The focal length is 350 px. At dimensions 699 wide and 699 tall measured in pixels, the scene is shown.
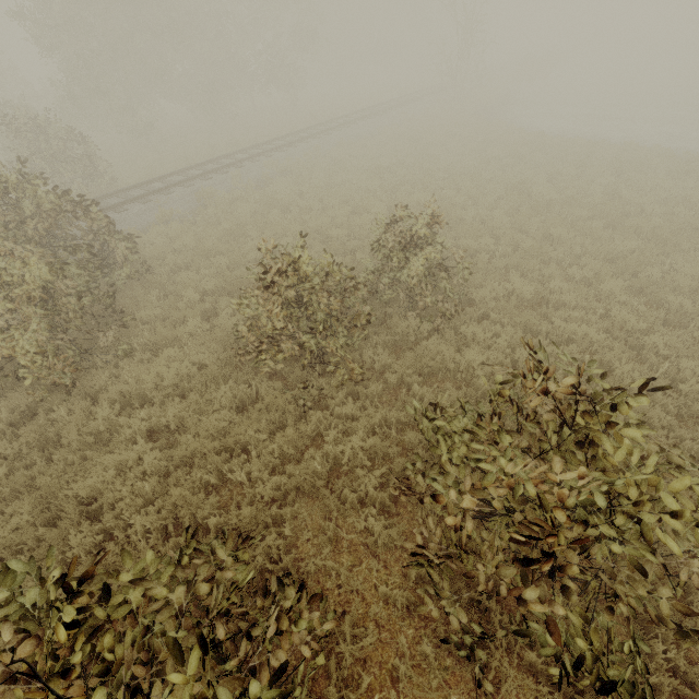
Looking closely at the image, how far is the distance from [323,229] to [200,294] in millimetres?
4654

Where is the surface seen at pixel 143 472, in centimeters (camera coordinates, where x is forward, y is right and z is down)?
(553, -326, 194)

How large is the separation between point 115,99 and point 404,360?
23271 millimetres

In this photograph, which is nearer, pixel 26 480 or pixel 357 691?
pixel 357 691

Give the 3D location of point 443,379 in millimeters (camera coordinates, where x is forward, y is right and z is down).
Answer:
(6832, 1847, 587)

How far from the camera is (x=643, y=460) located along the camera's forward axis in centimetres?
303

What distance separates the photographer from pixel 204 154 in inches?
767

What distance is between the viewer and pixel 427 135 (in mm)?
19531

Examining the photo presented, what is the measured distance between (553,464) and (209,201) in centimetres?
1415

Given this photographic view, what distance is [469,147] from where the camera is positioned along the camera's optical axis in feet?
59.2

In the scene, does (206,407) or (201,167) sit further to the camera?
(201,167)

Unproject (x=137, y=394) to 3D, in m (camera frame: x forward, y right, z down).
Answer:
(6.69, -4.06, 0.87)

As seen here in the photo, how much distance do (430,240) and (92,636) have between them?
7.49 meters

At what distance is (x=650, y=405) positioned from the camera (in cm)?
578

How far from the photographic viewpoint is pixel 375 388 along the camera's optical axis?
629cm

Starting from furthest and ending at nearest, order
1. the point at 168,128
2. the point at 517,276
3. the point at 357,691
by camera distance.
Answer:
the point at 168,128
the point at 517,276
the point at 357,691

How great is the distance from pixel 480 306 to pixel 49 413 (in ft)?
29.3

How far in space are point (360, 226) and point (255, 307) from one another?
7010mm

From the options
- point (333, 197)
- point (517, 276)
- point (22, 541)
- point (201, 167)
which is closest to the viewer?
point (22, 541)

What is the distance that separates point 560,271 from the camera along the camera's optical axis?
360 inches

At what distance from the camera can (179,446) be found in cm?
564

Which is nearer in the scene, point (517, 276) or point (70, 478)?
point (70, 478)

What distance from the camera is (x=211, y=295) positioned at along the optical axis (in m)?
9.38
